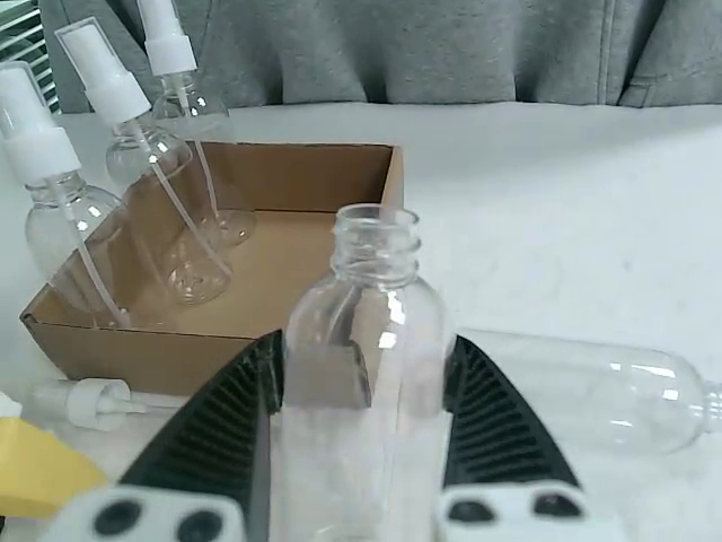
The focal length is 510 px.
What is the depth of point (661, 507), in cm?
22.1
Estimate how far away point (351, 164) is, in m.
0.348
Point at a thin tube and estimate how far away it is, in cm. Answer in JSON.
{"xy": [139, 136], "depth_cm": 26.0}
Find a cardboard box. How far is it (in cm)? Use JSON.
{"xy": [297, 185], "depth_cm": 36.5}
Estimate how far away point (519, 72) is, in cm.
44.7
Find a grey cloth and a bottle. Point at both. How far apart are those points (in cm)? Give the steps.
Grey cloth: at (640, 53), depth ≈ 43.0 cm
Bottle: at (147, 158), depth ≈ 26.9 cm
Gap across the image ≈ 36.7 cm
Depth gap = 43.0 - 26.9 = 16.1 cm
Total distance = sqrt(gap across the image^2 + depth gap^2) = sqrt(36.7^2 + 16.1^2) = 40.1 cm
